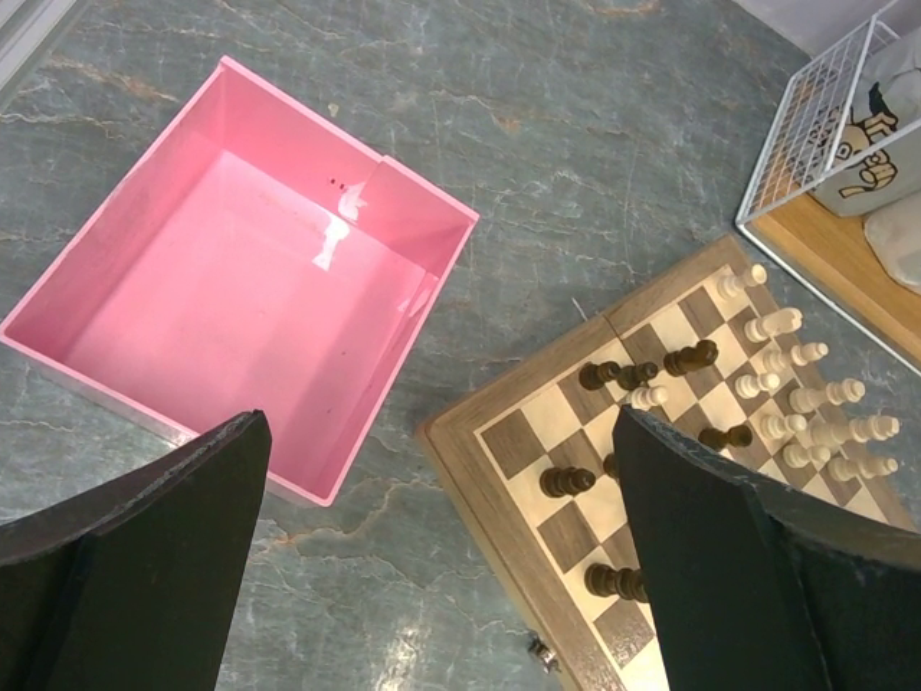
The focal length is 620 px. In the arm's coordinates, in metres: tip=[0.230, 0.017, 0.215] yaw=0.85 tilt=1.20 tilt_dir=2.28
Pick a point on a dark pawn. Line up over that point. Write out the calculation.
Dark pawn: pixel (563, 481)
Where the gripper would land: (338, 476)
Offset right in the image ≈ 0.124 m
Offset up in the image ≈ 0.003 m
Image right, in the arm's axes = (cos(yaw), sin(yaw)) = (cos(0.85), sin(0.85)) = (0.660, 0.751)
Image up, in the arm's axes = (-sin(yaw), cos(yaw)) = (-0.751, 0.660)
Move = offset right × image right + offset up × image up = 0.124 × (0.660, 0.751) + 0.003 × (-0.751, 0.660) = (0.080, 0.095) m
Target = tip + move = (0.230, 0.017) + (0.080, 0.095) = (0.310, 0.112) m
Distance to move = √(0.080² + 0.095²) = 0.124 m
Already lined up (within 0.02 m)? 0.124 ≥ 0.02, so no
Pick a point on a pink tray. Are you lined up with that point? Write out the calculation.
Pink tray: pixel (233, 295)
Where the gripper would land: (338, 476)
Offset right in the image ≈ -0.051 m
Offset up in the image ≈ 0.103 m
Image right, in the arm's axes = (cos(yaw), sin(yaw)) = (cos(0.85), sin(0.85)) = (0.660, 0.751)
Image up, in the arm's axes = (-sin(yaw), cos(yaw)) = (-0.751, 0.660)
Move = offset right × image right + offset up × image up = -0.051 × (0.660, 0.751) + 0.103 × (-0.751, 0.660) = (-0.111, 0.030) m
Target = tip + move = (0.230, 0.017) + (-0.111, 0.030) = (0.119, 0.047) m
Distance to move = √((-0.111)² + 0.030²) = 0.115 m
Lined up (within 0.02 m)? 0.115 ≥ 0.02, so no
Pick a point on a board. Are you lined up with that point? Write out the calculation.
Board: pixel (530, 425)
Where the gripper would land: (338, 476)
Offset right in the image ≈ 0.119 m
Offset up in the image ≈ 0.038 m
Image right, in the arm's axes = (cos(yaw), sin(yaw)) = (cos(0.85), sin(0.85)) = (0.660, 0.751)
Image up, in the arm's axes = (-sin(yaw), cos(yaw)) = (-0.751, 0.660)
Move = offset right × image right + offset up × image up = 0.119 × (0.660, 0.751) + 0.038 × (-0.751, 0.660) = (0.050, 0.114) m
Target = tip + move = (0.230, 0.017) + (0.050, 0.114) = (0.280, 0.131) m
Distance to move = √(0.050² + 0.114²) = 0.124 m
Lined up (within 0.02 m)? 0.124 ≥ 0.02, so no
